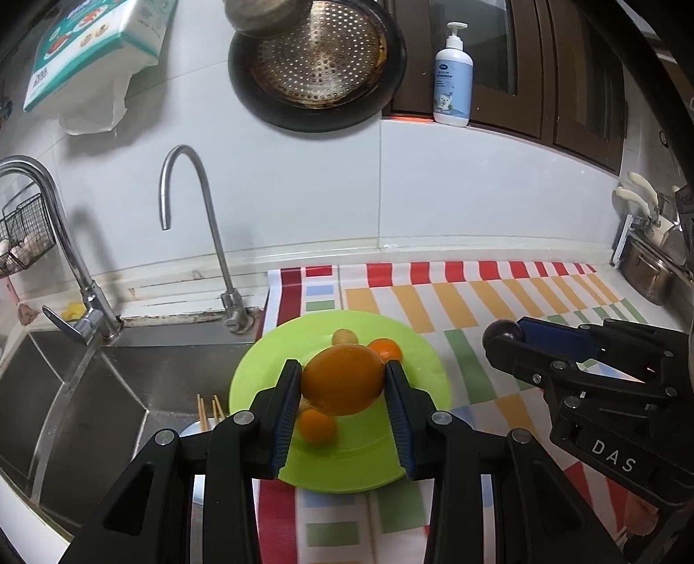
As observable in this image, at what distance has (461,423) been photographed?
0.070 metres

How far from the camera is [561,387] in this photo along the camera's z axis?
0.082 meters

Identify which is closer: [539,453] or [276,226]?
[539,453]

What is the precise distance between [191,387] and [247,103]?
1.371 ft

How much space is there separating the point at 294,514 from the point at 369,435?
99mm

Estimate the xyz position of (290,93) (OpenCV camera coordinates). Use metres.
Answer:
(-0.066, -0.227, 0.267)

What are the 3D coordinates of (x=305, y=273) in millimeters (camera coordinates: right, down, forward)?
(-65, -14, 425)

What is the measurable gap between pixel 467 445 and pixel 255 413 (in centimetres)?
6.4

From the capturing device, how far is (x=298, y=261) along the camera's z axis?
0.421 metres

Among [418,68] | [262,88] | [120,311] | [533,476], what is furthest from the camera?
[120,311]

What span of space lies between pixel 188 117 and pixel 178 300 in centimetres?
30.0

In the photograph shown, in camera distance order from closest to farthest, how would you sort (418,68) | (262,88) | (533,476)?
(533,476)
(262,88)
(418,68)

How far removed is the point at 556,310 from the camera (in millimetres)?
363

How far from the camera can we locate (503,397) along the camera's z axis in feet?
0.799

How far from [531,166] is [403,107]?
251 millimetres

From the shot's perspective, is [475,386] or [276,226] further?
[276,226]

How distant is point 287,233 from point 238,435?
1.221ft

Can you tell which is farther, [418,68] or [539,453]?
[418,68]

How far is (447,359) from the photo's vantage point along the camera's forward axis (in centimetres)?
29.8

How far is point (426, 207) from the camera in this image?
413 millimetres

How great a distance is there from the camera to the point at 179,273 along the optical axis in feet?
1.326

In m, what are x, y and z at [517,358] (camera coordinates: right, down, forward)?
(0.090, 0.039, 0.119)

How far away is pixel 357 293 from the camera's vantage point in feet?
1.351
